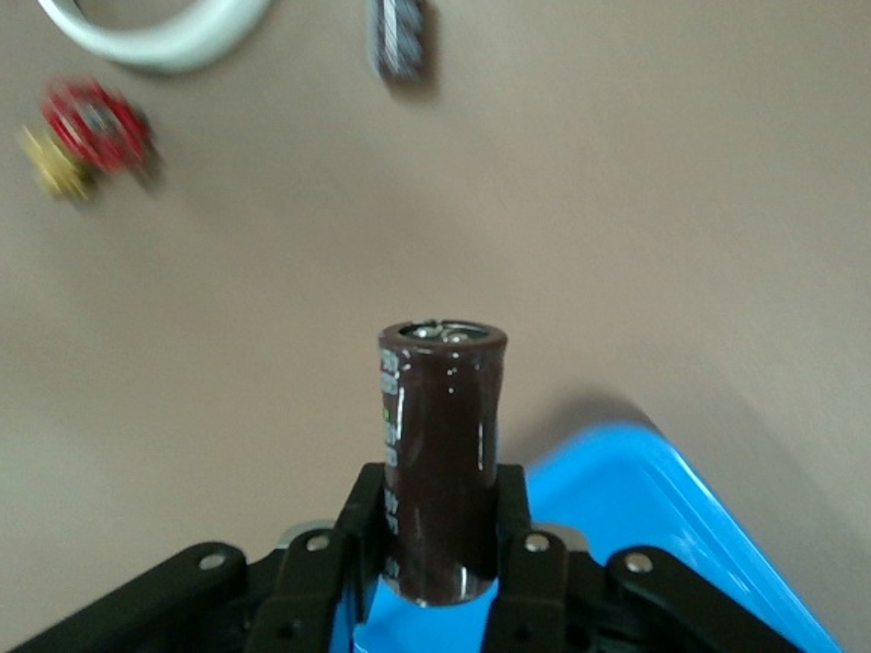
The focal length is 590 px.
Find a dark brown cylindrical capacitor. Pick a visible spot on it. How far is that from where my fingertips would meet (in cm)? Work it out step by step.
Where the fingertips would meet: at (441, 518), depth: about 16.4 cm
Dark brown cylindrical capacitor: at (440, 365), depth: about 12.1 cm
Forward = object depth - fingertip depth = 12.1 - 16.4 = -4.3 cm
Right of the fingertips: about 0.3 cm
Down from the fingertips: about -4.8 cm
Straight-line distance = sqrt(forward^2 + right^2 + down^2) = sqrt((-4.3)^2 + 0.3^2 + (-4.8)^2) = 6.5 cm
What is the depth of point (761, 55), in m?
0.289
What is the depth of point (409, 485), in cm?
12.7
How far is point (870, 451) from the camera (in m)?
0.300
